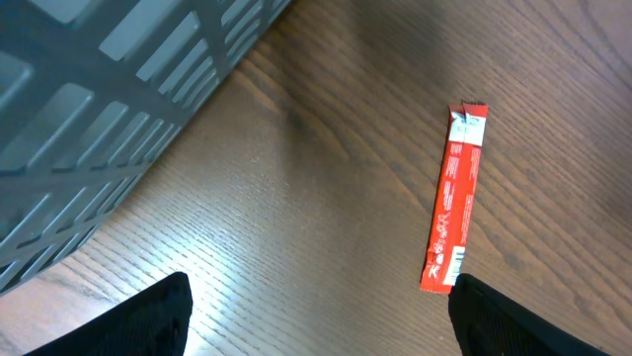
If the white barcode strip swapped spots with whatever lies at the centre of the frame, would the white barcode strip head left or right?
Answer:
left
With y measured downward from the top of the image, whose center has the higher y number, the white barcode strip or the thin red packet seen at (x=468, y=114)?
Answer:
the white barcode strip
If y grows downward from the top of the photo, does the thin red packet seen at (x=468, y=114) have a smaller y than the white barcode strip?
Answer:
yes
